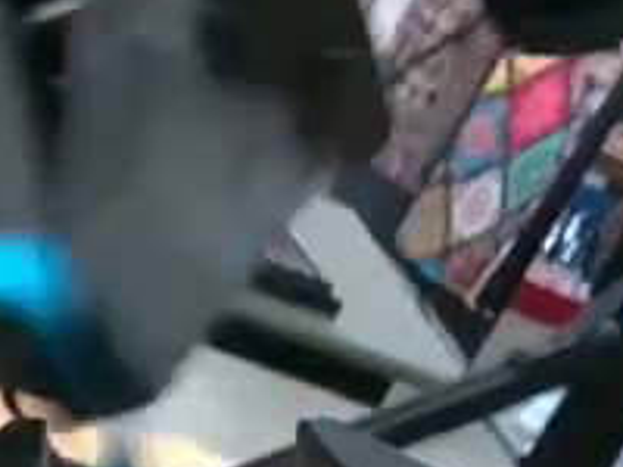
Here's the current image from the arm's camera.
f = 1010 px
Input: Which has the lower depth value, the spot at pixel (101, 353) or the spot at pixel (344, 235)?
Output: The spot at pixel (101, 353)
Input: Which has the lower depth value, the spot at pixel (138, 17) or the spot at pixel (191, 418)?
Output: The spot at pixel (138, 17)
Input: Tell me the distance from the viewpoint to the spot at pixel (216, 278). Answer in mm.
Output: 100 mm
